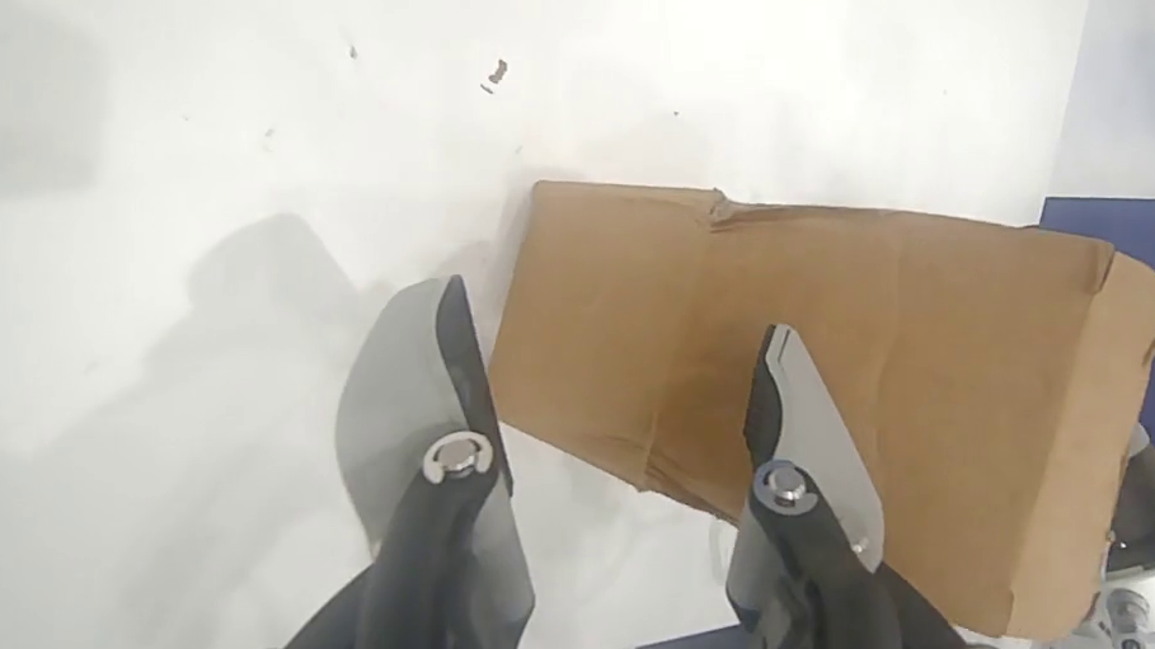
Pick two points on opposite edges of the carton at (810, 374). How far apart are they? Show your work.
True size: about 16.7 cm
Edges: (507, 293), (1122, 458)
Size in the image = sqrt((1122 - 507)^2 + (458 - 293)^2) = 637 px
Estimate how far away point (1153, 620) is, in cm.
21.3
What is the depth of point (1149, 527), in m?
0.226
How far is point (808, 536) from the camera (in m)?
0.084
